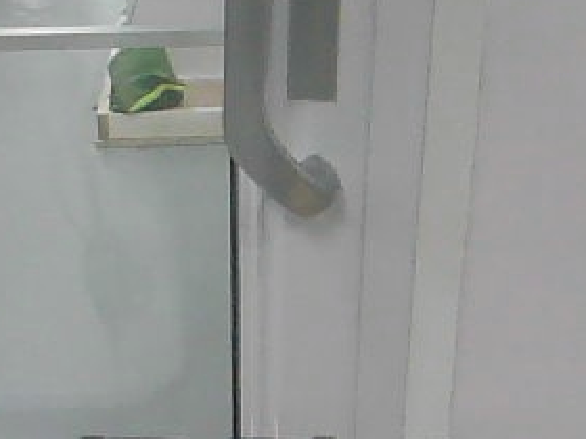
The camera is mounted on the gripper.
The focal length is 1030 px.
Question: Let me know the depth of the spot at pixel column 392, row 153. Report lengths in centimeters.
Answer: ~57.3 cm

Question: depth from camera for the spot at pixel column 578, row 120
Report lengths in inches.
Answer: ~23.7 in

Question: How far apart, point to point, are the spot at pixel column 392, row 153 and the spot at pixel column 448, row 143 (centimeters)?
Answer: ~3.2 cm

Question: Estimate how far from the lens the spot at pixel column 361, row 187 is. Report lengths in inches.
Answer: ~22.5 in

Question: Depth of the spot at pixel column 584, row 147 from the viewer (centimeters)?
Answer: ~61.1 cm

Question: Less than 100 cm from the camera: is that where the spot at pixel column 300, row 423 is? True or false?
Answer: true

